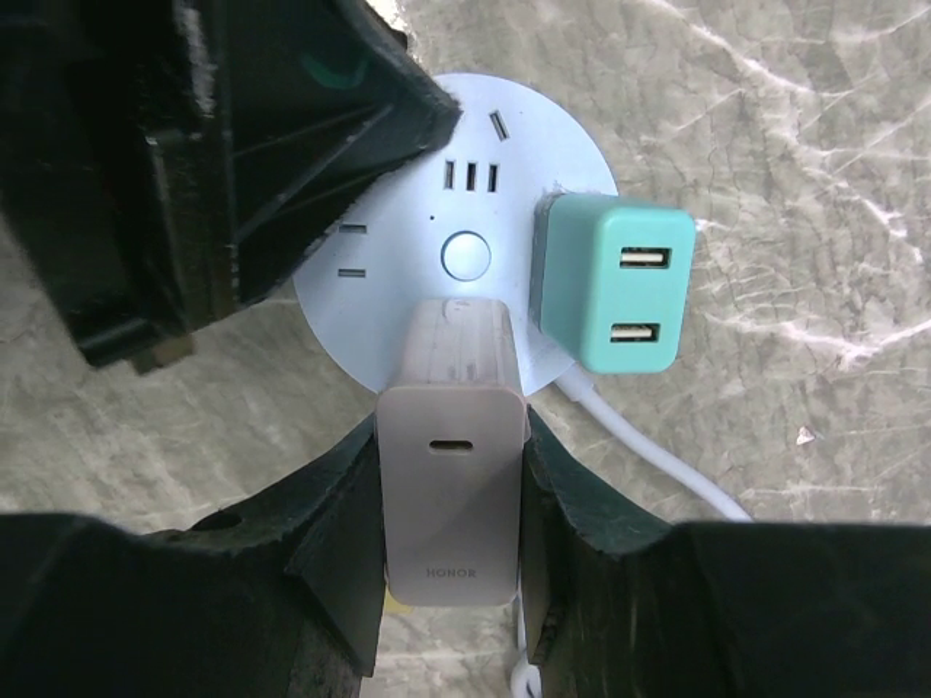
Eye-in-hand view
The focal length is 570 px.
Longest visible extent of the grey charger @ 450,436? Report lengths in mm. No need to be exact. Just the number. 76
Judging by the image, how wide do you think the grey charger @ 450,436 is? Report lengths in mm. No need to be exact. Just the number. 28
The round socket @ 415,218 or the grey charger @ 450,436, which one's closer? grey charger
